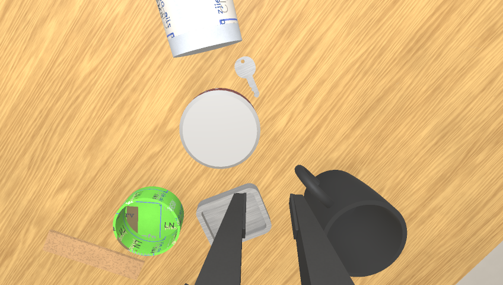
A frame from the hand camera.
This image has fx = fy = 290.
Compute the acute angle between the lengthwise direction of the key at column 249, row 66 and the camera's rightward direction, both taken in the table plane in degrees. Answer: 58
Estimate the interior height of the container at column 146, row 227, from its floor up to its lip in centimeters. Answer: 3.0
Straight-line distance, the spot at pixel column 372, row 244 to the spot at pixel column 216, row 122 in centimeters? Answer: 21.6
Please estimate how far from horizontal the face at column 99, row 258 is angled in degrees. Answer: 0
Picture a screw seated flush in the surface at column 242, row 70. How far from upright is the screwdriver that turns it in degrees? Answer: 0
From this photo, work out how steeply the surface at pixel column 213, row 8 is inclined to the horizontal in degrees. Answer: 26
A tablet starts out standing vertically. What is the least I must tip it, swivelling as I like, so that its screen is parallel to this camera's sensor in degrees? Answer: 74
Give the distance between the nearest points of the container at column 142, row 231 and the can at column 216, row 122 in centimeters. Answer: 6.1
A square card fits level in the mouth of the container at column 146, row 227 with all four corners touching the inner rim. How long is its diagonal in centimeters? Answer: 6.9
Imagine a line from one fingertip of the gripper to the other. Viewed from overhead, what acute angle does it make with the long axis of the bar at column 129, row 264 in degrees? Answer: 24
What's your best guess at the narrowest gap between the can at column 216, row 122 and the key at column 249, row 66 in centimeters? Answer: 0.8
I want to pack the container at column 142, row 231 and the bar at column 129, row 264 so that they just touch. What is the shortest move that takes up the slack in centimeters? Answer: 3.3
